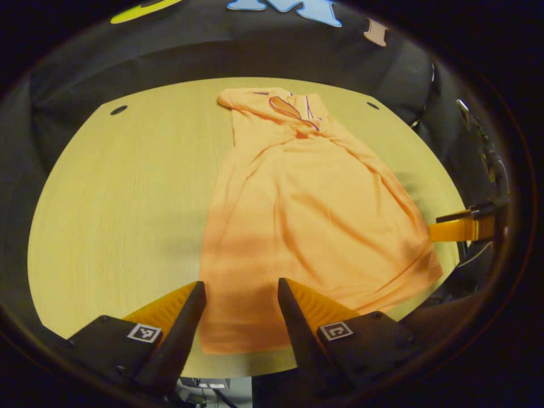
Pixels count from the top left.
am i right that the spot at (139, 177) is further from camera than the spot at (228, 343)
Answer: Yes.
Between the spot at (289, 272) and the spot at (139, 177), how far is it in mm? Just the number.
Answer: 256
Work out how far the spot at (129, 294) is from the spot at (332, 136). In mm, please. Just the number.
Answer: 433
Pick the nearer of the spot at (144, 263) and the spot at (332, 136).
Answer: spot at (144, 263)
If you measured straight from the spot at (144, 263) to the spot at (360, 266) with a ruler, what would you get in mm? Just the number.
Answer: 260
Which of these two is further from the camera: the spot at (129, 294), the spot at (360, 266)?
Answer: spot at (360, 266)
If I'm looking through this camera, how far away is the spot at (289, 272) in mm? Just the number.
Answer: 181
